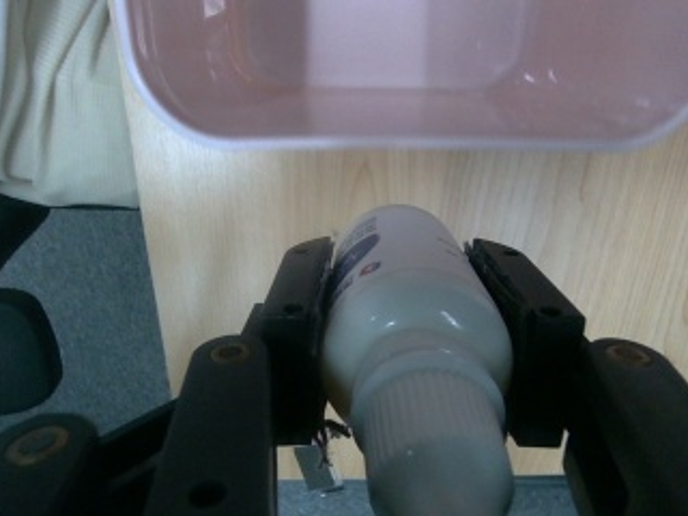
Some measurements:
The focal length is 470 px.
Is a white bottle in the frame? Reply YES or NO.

YES.

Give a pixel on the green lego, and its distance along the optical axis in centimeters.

No green lego in view, so I can't say.

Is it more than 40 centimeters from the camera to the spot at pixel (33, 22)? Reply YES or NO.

NO.

